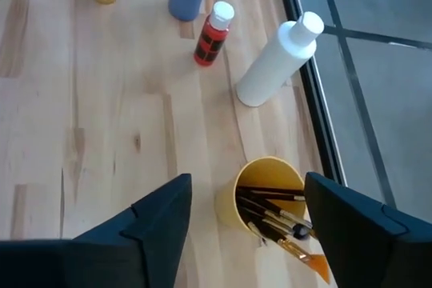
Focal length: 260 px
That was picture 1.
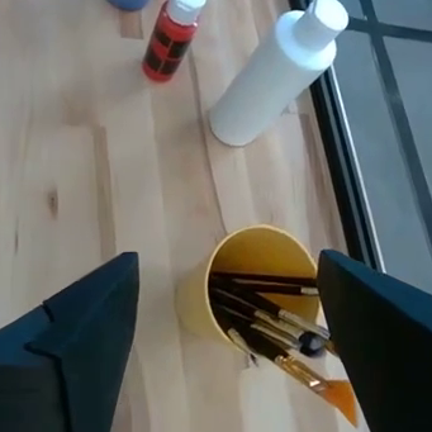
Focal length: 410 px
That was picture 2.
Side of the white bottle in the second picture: right.
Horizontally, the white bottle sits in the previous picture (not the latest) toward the right.
